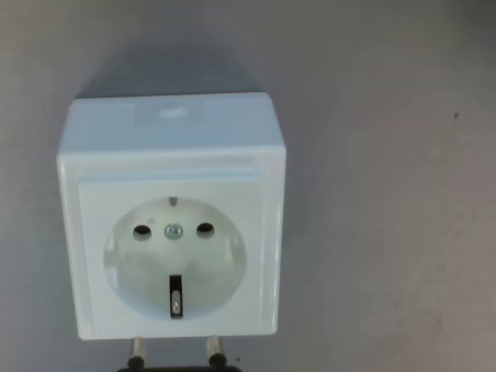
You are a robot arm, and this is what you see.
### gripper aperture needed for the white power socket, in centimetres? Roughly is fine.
approx. 6 cm

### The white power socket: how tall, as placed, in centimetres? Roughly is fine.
approx. 5 cm

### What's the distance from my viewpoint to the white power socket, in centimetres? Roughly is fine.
approx. 19 cm

